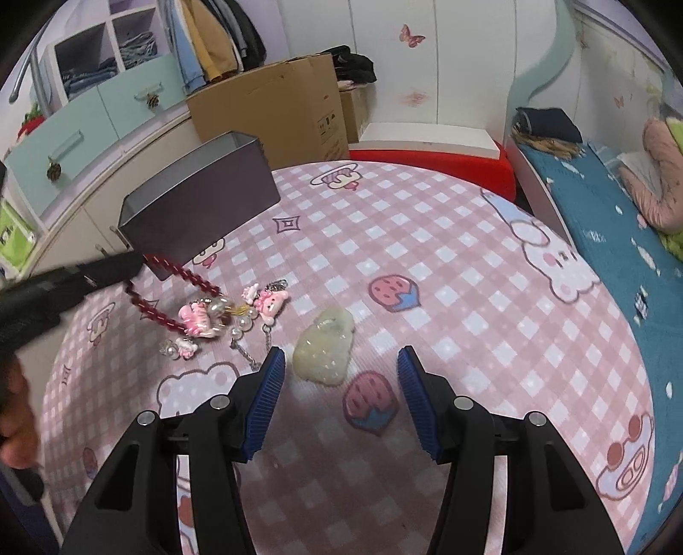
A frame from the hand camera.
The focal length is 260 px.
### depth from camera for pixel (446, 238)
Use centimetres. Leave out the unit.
17.7

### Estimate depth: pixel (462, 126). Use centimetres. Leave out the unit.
109.4

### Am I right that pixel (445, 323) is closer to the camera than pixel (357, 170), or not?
yes

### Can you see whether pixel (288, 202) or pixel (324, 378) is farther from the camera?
pixel (288, 202)

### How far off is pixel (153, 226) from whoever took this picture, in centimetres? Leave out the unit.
17.0

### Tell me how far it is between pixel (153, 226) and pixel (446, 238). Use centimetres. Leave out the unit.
22.9

